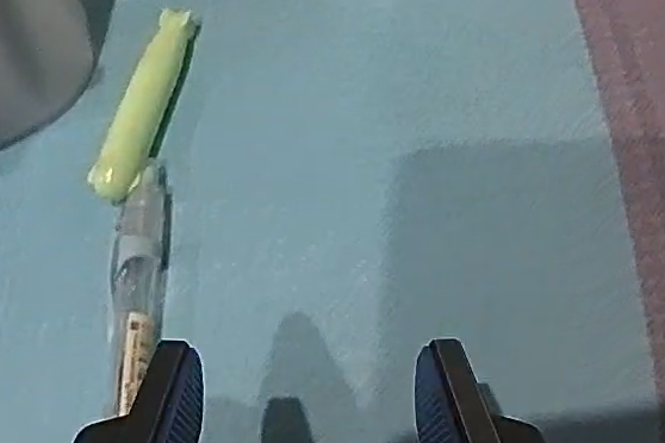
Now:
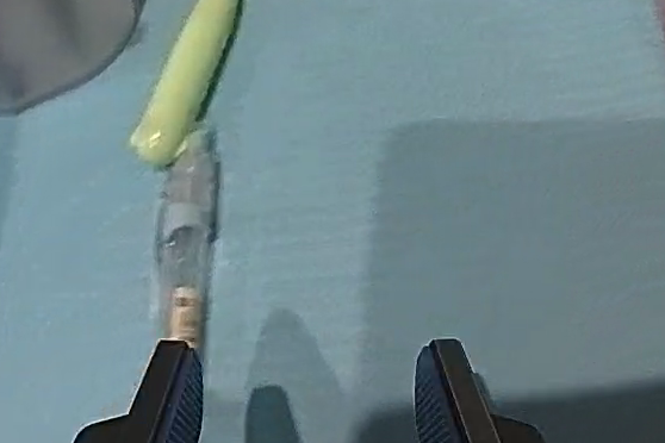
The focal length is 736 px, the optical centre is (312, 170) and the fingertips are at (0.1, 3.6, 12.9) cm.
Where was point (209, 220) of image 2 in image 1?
[159, 250]
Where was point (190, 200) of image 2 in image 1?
[141, 232]
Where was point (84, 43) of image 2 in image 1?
[46, 87]
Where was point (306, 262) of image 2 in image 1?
[252, 288]
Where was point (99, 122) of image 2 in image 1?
[60, 161]
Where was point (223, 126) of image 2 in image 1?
[173, 161]
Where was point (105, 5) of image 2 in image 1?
[64, 51]
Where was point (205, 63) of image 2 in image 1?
[156, 103]
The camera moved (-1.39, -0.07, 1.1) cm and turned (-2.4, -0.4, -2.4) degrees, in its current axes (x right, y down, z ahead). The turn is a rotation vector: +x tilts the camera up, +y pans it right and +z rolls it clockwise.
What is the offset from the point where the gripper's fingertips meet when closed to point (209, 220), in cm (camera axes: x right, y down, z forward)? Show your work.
Same point in image 1: (159, 250)
Lens distortion: small
Corrected for the turn = (159, 250) rotated by (2.4, 0.4, 2.4) degrees = (162, 213)
Parallax in x = 162 - 209 = -47 px
Pixels from centre = 162 - 312 = -150 px
Depth = (focal length * move right - pixels from centre * move ahead) / parallax = (736 * (-1.39) - (-150) * 1.1) / (-47) = (-1023.04 - (-165)) / (-47) = -858.04 / (-47) = 18.3 cm
Right of the camera = (x - centre x) * depth / focal length = (209 - 312) * 18.3 / 736 = -2.6 cm
Down from the camera = (y - centre y) * depth / focal length = (220 - 170) * 18.3 / 736 = 1.2 cm
Offset = (right, down, depth) - fingertips = (-2.6, 1.2, 18.3) - (0.1, 3.6, 12.9) = (-2.7, -2.4, 5.4) cm
Between the fingers? no
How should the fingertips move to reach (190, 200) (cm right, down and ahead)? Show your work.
Same point in image 1: (141, 232)
Lens distortion: small
Corrected for the turn = (141, 232) rotated by (2.4, 0.4, 2.4) degrees = (145, 194)
Parallax in x = 145 - 190 = -45 px
Pixels from centre = 145 - 312 = -167 px
Depth = (focal length * move right - pixels from centre * move ahead) / parallax = (736 * (-1.39) - (-167) * 1.1) / (-45) = (-1023.04 - (-183.7)) / (-45) = -839.34 / (-45) = 18.7 cm
Right of the camera = (x - centre x) * depth / focal length = (190 - 312) * 18.7 / 736 = -3.1 cm
Down from the camera = (y - centre y) * depth / focal length = (200 - 170) * 18.7 / 736 = 0.8 cm
Offset = (right, down, depth) - fingertips = (-3.1, 0.8, 18.7) - (0.1, 3.6, 12.9) = (-3.2, -2.8, 5.8) cm
Between the fingers? no
